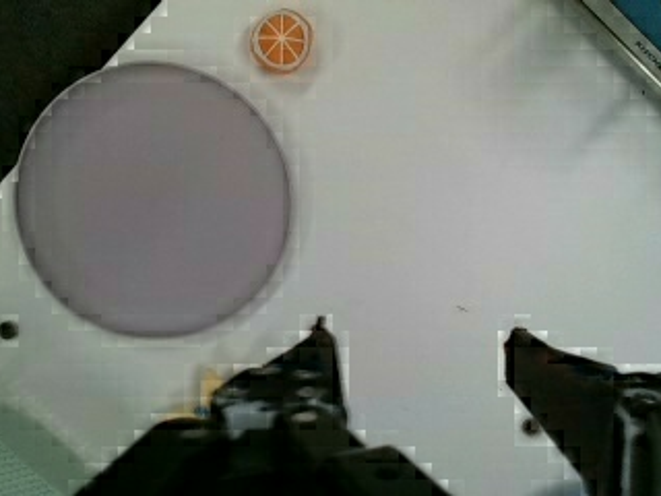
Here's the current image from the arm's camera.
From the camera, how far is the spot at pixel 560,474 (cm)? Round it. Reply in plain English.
Estimated at 56 centimeters.
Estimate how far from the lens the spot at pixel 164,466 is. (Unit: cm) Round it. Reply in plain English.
It's 9 centimeters away.
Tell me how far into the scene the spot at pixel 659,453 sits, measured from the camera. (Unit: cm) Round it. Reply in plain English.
11 centimeters from the camera.
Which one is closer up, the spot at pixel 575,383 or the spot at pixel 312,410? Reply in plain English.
The closer one is the spot at pixel 312,410.
